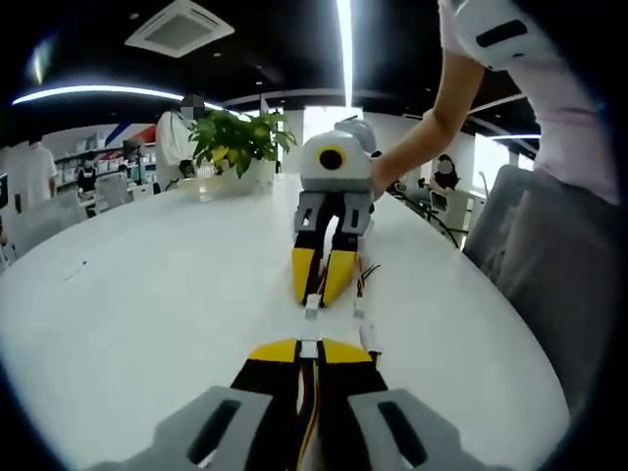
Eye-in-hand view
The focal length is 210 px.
Measured from the camera, the spot at pixel (282, 67) is 297 centimetres away.
Measured in 3D, the distance from the table seen at (147, 294) to the spot at pixel (431, 271) is 32 centimetres.
The camera sees the table seen at (147, 294) at a depth of 15 centimetres.
Between the spot at pixel (333, 94) and the spot at pixel (282, 67), the distance is 156 centimetres.
Measured point to point, the spot at pixel (446, 388) and the spot at pixel (158, 135) are 173 centimetres apart.
The actual distance between the spot at pixel (295, 118) and the spot at pixel (418, 254) is close to 574 centimetres.
